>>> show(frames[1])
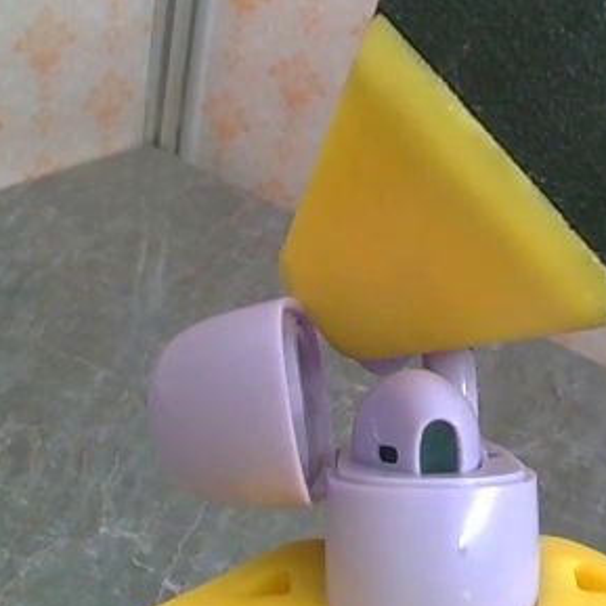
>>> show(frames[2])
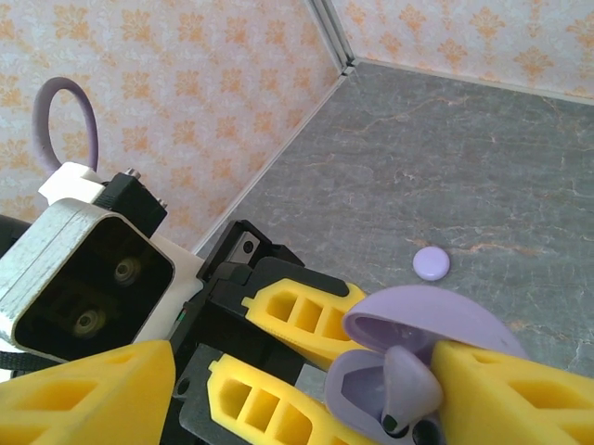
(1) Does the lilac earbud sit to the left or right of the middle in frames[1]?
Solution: right
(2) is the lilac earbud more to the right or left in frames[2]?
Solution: right
